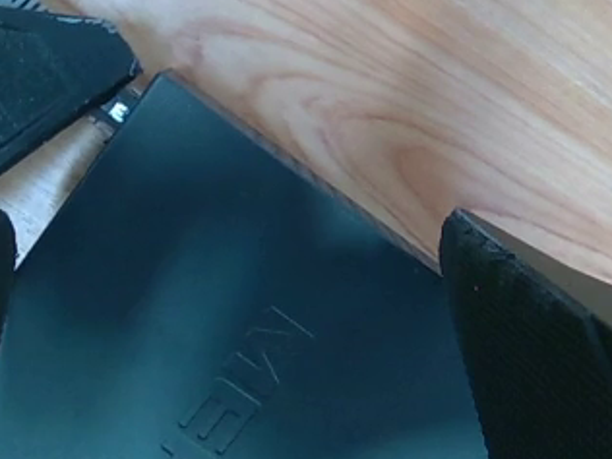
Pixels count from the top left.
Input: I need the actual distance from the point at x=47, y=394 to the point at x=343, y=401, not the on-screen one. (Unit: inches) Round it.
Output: 2 inches
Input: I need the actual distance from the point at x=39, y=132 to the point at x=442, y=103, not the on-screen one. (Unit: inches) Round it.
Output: 3 inches
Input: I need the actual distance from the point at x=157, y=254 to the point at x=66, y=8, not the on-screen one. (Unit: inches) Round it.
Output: 2 inches
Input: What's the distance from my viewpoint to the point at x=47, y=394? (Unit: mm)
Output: 150 millimetres
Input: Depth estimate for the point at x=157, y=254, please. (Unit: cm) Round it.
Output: 15 centimetres
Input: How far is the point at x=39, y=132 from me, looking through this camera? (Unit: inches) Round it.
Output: 5 inches
